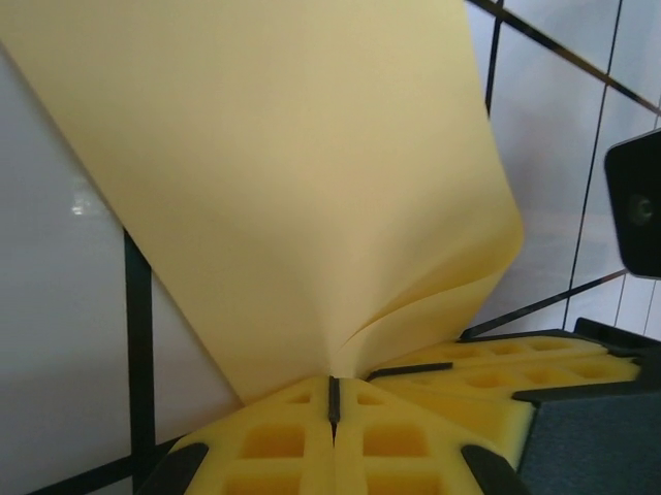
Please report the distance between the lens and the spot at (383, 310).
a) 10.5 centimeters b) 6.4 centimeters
a
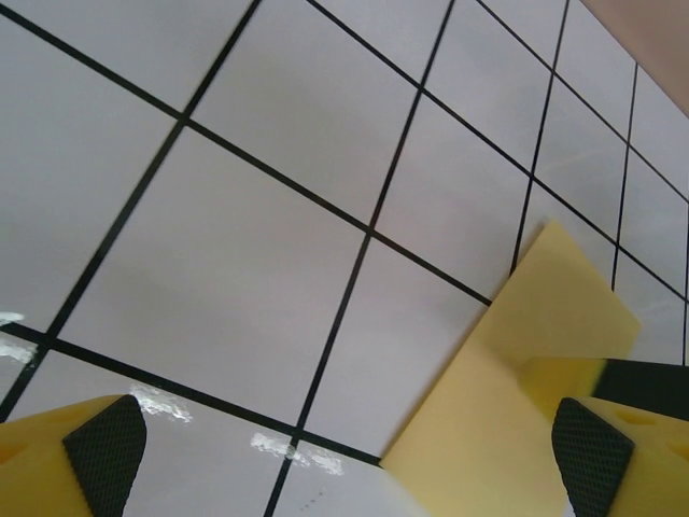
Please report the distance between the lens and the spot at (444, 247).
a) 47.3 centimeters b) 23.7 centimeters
b
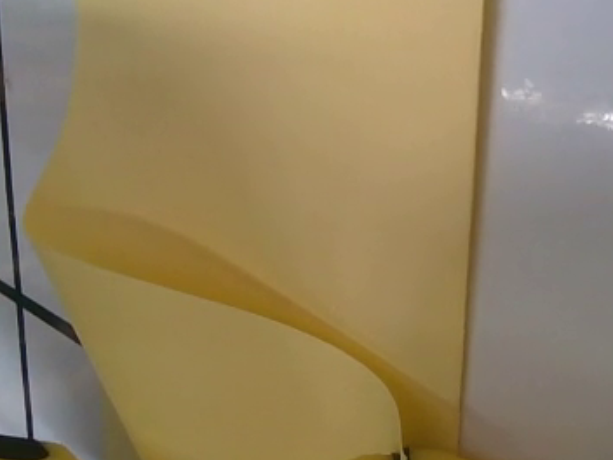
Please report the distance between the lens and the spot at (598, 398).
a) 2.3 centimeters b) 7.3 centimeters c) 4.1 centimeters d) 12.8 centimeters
b
